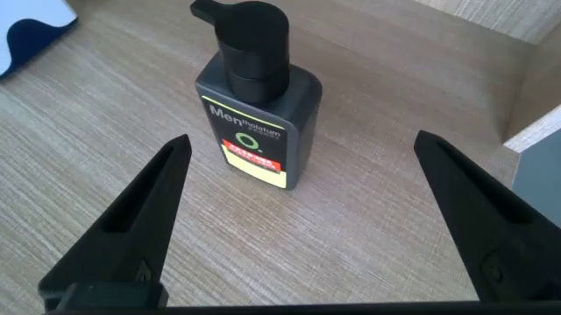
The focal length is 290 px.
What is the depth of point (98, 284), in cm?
6.1
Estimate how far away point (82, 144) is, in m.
0.247
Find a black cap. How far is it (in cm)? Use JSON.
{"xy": [250, 23], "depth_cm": 12.1}
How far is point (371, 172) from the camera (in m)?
0.239
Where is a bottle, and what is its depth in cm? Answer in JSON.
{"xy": [259, 93], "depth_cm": 13.5}
